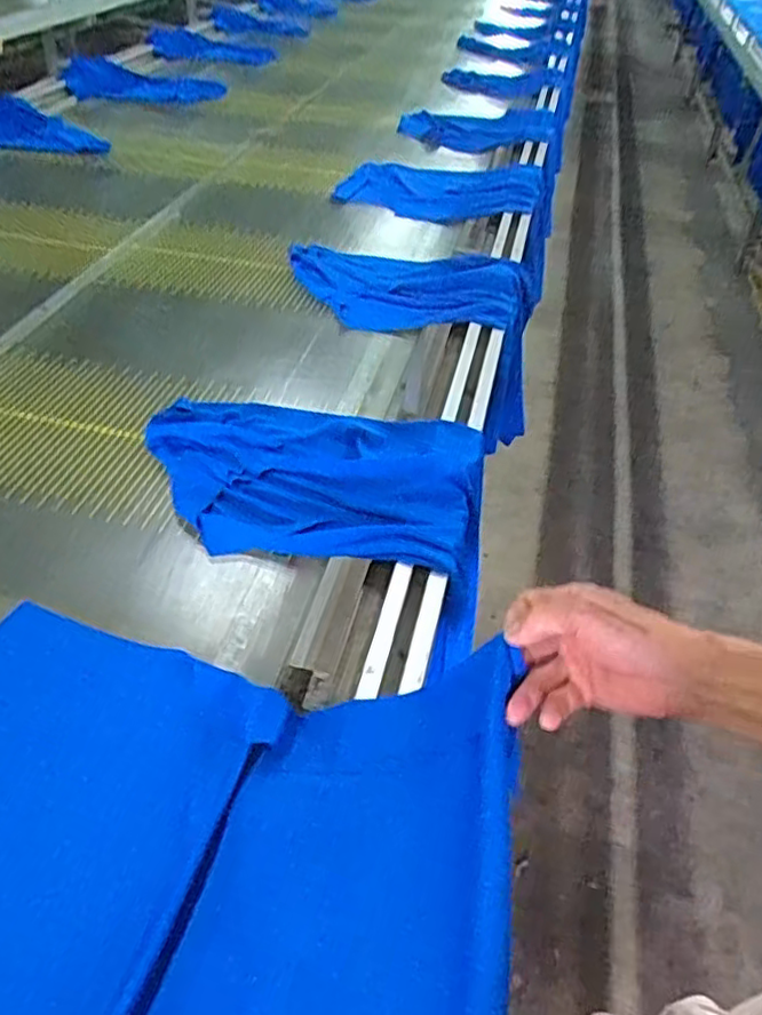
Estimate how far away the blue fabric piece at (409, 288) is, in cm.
112.9
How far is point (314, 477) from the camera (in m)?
0.775
